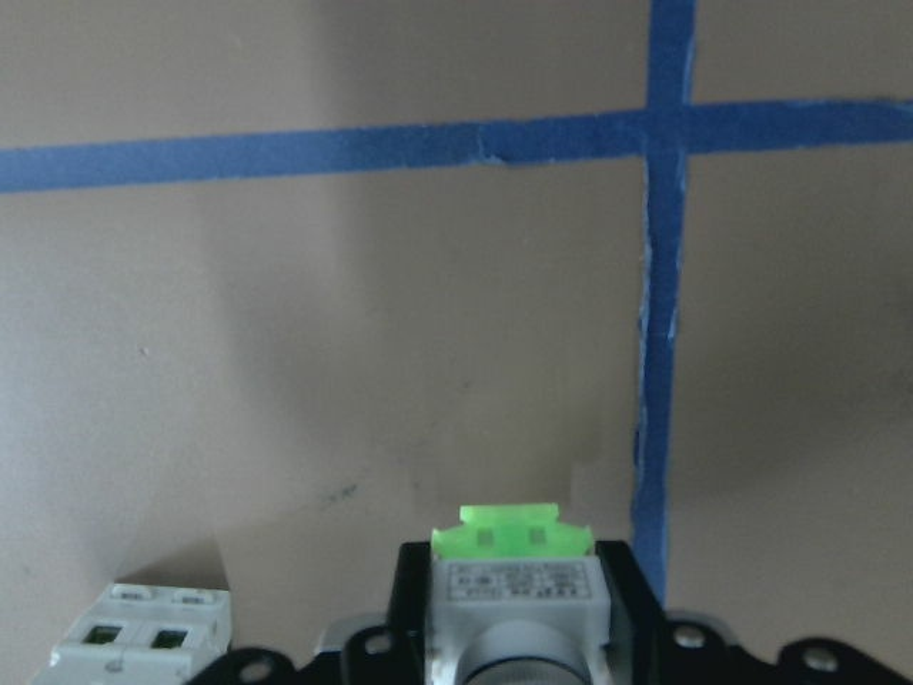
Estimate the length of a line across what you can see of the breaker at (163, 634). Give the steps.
Actual span ≈ 4.3 cm
Endpoints: (66, 634), (231, 634)
Apparent span = 231 − 66 = 165 px
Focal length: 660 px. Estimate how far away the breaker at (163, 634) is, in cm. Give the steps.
Distance from the camera = focal length × actual span ÷ apparent span = 660 × 4.3 ÷ 165 = 17.2 cm
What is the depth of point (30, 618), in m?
0.199
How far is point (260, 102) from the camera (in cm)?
14.9
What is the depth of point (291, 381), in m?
0.173
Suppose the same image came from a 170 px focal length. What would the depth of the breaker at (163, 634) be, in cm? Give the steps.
Distance from the camera = focal length × actual span ÷ apparent span = 170 × 4.3 ÷ 165 = 4.4 cm
